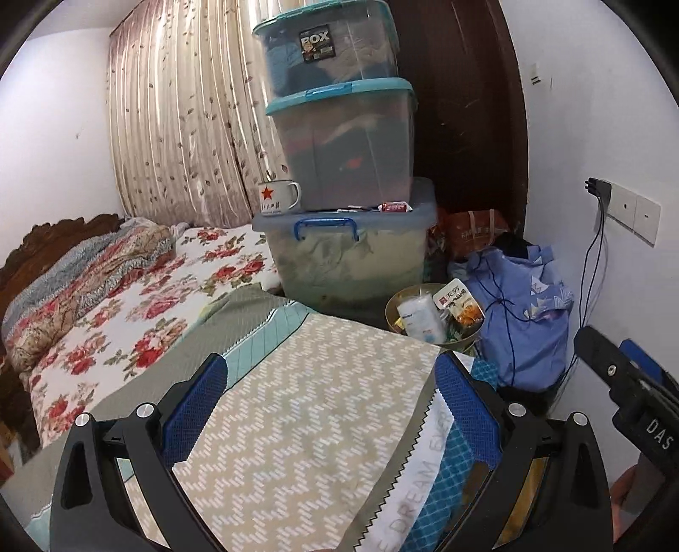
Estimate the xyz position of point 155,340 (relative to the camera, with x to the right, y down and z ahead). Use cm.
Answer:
(-53.8, 17.0, 64.8)

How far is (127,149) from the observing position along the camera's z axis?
1.45 meters

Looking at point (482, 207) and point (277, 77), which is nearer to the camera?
point (277, 77)

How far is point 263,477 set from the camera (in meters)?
0.24

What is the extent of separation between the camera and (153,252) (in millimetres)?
1254

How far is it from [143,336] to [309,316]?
592mm

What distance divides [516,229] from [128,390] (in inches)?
62.30

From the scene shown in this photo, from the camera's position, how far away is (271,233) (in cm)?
66.5

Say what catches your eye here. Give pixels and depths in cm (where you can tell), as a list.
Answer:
- orange snack wrapper (460,304): 51.1 cm
- round trash bin (394,304)
- zigzag-patterned bedcover (306,424): 31.6 cm
- floral quilt (127,289): 106.9 cm
- white star mug (278,197): 61.7 cm
- white pack (419,316): 43.8 cm

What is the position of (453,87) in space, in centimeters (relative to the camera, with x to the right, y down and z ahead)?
(64.7, -105.4, 98.1)

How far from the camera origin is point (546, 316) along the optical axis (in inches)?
23.38

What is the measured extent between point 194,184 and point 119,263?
2.274ft

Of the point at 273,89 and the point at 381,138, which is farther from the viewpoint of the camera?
the point at 273,89

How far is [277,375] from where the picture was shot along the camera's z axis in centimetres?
40.7

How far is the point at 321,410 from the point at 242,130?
1384mm

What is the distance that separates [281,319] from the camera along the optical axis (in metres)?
0.56

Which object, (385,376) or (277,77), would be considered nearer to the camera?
(385,376)

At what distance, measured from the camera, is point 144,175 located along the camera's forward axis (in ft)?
4.96
